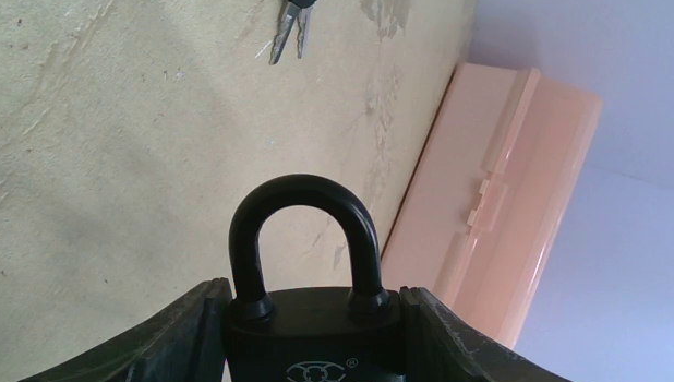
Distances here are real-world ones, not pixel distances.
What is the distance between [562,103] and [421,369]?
2.100 feet

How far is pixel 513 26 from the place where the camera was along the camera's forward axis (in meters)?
0.720

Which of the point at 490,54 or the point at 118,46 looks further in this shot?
the point at 490,54

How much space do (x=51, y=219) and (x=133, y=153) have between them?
0.124 feet

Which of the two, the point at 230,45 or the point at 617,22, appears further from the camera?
the point at 617,22

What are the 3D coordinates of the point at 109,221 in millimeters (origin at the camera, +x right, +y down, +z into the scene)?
(-87, 12, 178)

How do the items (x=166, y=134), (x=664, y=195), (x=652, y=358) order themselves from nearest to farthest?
1. (x=166, y=134)
2. (x=652, y=358)
3. (x=664, y=195)

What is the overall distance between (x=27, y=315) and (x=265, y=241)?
0.544 ft

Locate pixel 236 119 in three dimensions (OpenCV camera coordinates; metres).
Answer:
(-0.050, -0.035, 0.233)

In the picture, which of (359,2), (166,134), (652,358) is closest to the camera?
(166,134)

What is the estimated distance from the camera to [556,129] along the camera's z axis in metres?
0.648

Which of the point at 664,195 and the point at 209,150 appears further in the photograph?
the point at 664,195

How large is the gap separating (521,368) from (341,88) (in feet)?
0.937

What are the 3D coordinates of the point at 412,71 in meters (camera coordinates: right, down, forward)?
(0.081, -0.127, 0.508)

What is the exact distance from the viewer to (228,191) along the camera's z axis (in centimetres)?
24.9

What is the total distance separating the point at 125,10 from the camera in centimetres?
15.5

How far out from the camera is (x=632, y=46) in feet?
2.167

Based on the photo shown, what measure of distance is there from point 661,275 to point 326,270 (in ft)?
2.228

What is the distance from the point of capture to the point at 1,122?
13.0cm

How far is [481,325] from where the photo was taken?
2.044 feet

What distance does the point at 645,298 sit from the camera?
79.4 centimetres

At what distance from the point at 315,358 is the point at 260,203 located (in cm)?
4.5

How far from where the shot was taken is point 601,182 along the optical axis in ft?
2.945
